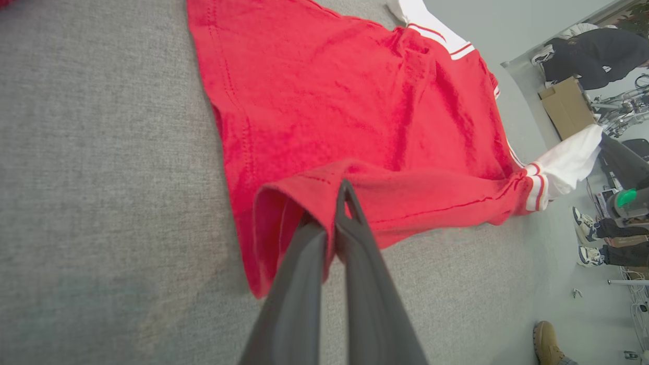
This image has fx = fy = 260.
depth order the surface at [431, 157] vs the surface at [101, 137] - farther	surface at [431, 157]
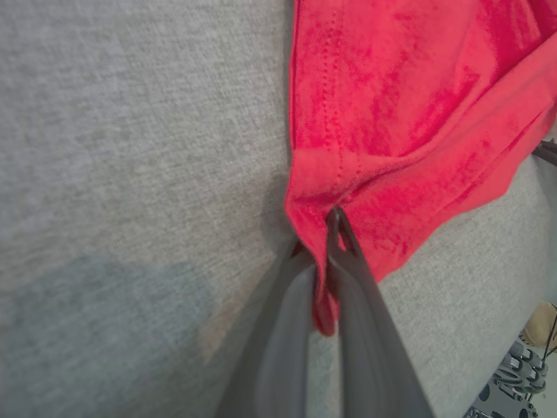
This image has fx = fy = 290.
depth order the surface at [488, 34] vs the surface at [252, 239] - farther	surface at [488, 34]
